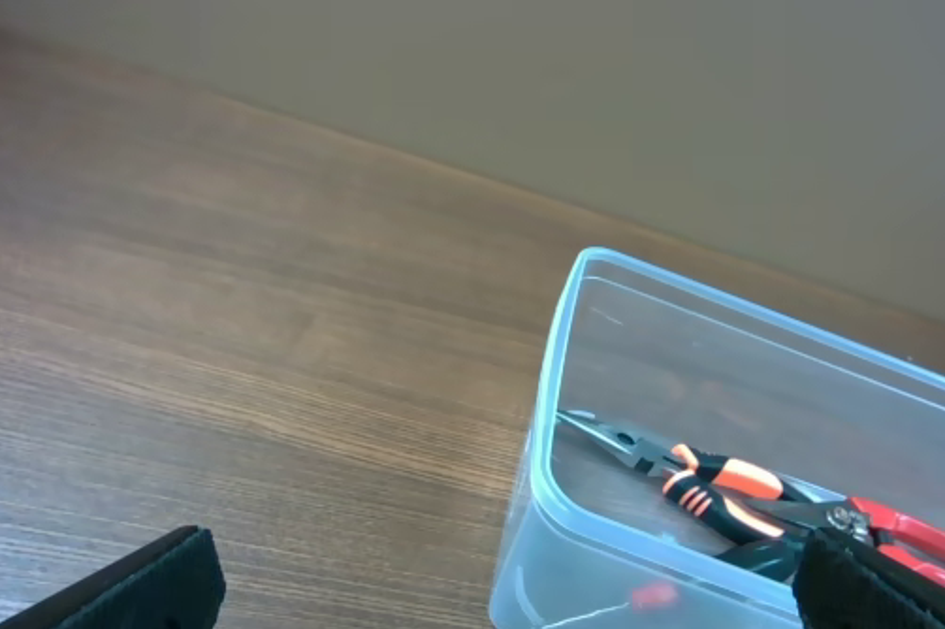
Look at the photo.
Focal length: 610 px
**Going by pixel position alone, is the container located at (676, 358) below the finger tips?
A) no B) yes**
A)

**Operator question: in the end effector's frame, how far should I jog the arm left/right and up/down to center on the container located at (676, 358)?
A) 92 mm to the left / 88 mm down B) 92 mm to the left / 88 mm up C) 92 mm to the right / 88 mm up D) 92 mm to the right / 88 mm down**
D)

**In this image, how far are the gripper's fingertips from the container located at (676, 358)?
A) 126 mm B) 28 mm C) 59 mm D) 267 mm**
D)

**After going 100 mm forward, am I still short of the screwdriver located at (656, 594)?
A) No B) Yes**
A)

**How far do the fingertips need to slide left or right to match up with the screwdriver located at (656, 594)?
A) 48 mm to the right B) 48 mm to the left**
A)

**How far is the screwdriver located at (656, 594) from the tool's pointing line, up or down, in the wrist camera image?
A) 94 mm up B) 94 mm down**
B)

